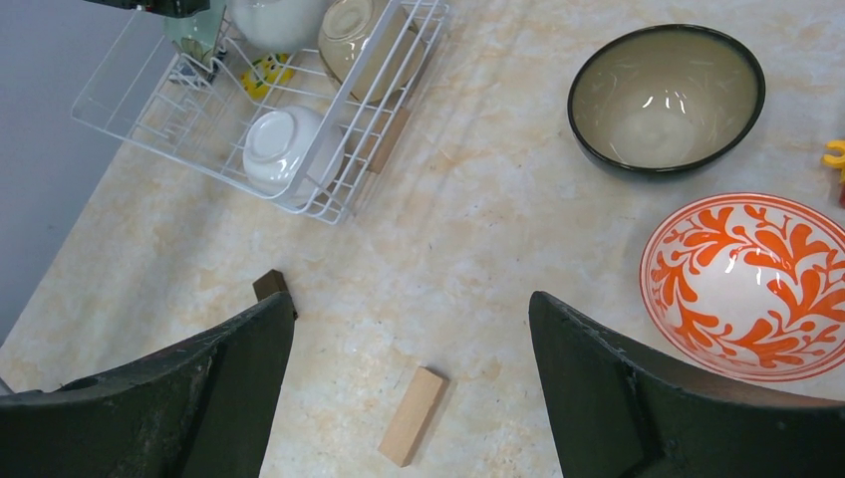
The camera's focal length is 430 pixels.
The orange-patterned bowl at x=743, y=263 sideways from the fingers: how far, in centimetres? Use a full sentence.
The arm's lateral step to align the jaws with the orange-patterned bowl at x=743, y=263 is 22.4 cm to the right.
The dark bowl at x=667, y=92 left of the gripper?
no
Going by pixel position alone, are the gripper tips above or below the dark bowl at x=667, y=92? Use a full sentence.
In the picture, the gripper tips are below the dark bowl at x=667, y=92.
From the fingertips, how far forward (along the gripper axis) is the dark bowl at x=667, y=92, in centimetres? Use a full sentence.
Projected onto the approach axis, the distance from the fingertips to the dark bowl at x=667, y=92 comes to 22.7 cm.
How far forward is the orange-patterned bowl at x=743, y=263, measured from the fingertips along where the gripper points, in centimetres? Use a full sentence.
Looking down the gripper's axis, the fingertips are behind the orange-patterned bowl at x=743, y=263 by 9.6 cm.
